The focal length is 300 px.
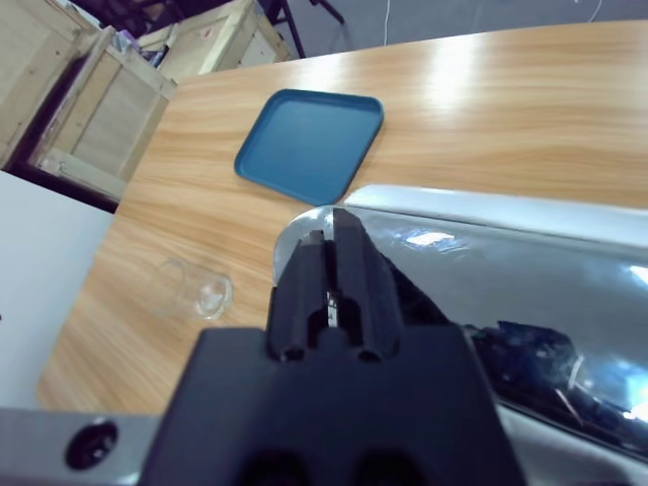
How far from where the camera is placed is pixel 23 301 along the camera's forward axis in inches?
24.19

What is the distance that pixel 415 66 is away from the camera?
40.7 centimetres

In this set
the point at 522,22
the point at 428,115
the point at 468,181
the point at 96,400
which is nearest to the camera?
the point at 468,181

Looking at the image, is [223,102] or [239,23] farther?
[239,23]

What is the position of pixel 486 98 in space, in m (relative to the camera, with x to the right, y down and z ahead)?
(0.177, -0.182, 0.343)

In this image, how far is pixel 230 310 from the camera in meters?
0.423

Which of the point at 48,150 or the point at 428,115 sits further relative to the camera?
the point at 48,150

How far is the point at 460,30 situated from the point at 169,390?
1693 mm

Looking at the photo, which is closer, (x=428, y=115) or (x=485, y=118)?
(x=485, y=118)

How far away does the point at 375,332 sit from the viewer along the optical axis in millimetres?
72

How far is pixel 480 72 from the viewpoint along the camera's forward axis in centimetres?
35.7

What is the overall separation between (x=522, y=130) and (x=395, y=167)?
13.6 cm

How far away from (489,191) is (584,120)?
4.26 inches

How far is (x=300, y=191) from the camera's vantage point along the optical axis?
0.430 meters

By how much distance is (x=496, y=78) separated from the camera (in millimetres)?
344

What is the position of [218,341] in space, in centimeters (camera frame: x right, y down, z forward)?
(-2.3, 1.7, 6.1)

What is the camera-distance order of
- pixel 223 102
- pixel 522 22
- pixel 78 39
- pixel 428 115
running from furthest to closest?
pixel 522 22
pixel 78 39
pixel 223 102
pixel 428 115

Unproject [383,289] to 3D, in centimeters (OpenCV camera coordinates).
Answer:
(1.5, 0.9, 8.6)

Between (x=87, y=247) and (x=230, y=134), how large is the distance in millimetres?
455

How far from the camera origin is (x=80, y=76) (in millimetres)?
997

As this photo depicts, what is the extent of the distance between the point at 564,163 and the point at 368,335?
31.9cm

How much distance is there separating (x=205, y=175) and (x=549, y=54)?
536mm

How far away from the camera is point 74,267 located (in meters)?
0.681
